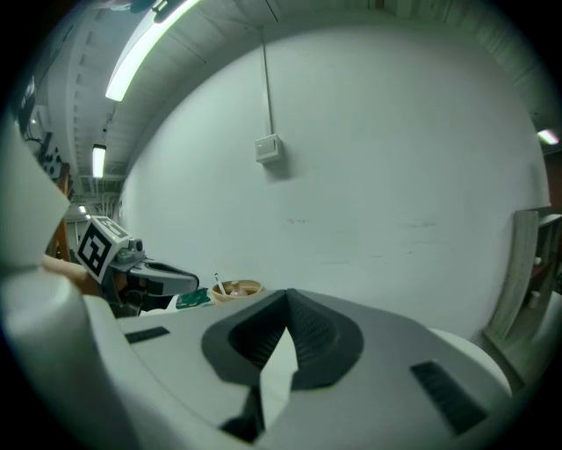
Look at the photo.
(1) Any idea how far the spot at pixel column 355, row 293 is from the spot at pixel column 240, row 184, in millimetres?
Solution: I get 608 millimeters.
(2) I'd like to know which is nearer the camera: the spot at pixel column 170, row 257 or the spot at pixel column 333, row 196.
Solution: Looks like the spot at pixel column 333, row 196.
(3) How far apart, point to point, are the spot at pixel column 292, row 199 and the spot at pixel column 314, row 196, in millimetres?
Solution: 76 millimeters or so.
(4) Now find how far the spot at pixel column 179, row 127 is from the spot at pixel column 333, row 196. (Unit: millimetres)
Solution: approx 1167 millimeters
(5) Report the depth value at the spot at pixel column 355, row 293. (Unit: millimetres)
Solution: Close to 396 millimeters.
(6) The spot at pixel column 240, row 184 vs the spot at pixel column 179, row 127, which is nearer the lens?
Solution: It's the spot at pixel column 240, row 184.
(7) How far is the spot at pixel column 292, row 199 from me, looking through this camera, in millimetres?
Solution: Approximately 453 millimeters.
